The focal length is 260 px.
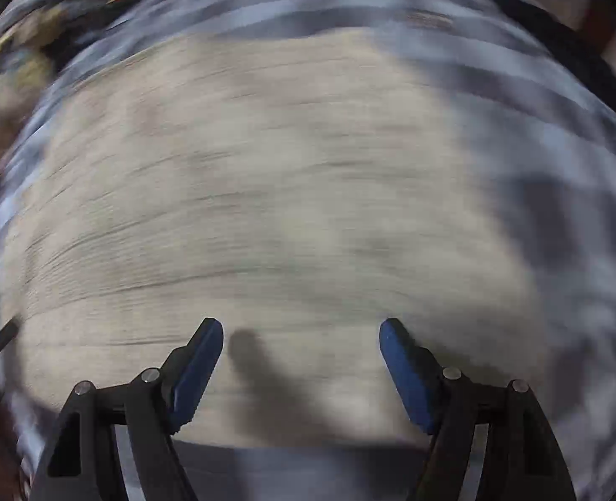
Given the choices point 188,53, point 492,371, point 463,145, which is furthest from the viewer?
point 188,53

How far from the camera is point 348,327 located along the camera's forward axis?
115mm

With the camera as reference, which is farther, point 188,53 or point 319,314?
point 188,53

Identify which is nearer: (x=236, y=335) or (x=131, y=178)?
(x=236, y=335)

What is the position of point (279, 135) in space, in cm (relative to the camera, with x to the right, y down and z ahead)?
(-1.6, -6.8, 14.0)

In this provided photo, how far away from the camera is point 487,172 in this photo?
0.12 meters

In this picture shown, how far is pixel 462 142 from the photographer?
12.6 cm

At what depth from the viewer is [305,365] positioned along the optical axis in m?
0.11

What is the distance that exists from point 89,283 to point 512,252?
26.6 centimetres

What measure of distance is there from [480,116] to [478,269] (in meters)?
0.11

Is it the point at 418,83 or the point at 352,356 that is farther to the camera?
the point at 418,83

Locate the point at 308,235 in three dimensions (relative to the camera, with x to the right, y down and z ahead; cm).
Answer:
(0.0, -0.7, 12.4)

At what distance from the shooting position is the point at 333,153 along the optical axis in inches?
5.19

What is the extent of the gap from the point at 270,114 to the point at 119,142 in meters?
0.13

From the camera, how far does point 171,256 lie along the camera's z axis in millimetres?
128

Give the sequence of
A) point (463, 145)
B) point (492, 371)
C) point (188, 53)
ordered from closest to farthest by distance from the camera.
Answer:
point (492, 371), point (463, 145), point (188, 53)

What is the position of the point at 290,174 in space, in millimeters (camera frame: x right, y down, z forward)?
(-9, -40, 132)

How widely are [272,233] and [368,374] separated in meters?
0.08

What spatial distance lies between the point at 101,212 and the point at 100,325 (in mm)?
81

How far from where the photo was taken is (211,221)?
13.1cm

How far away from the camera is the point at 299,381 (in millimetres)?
112

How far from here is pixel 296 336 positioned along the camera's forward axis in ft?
0.38

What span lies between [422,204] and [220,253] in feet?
0.34
